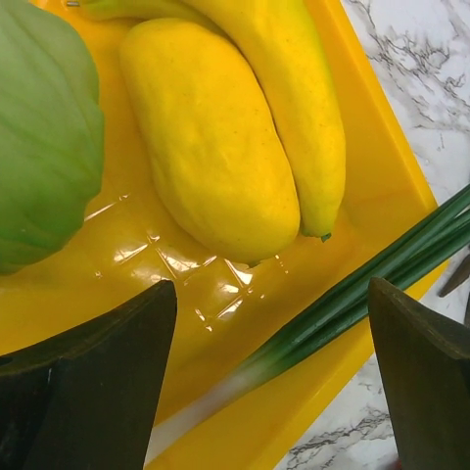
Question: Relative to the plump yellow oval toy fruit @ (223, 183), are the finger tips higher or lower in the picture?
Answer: lower

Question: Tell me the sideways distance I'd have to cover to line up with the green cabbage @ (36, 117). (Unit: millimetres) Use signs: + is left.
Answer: 62

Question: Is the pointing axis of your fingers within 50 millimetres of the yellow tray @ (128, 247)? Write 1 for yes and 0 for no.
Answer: 0

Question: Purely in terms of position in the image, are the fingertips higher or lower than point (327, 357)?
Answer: higher

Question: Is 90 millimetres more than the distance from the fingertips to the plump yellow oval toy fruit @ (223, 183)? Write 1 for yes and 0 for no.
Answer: 1

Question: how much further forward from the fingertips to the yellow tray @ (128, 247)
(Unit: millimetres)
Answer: 36

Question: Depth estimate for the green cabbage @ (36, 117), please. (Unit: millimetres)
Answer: 104

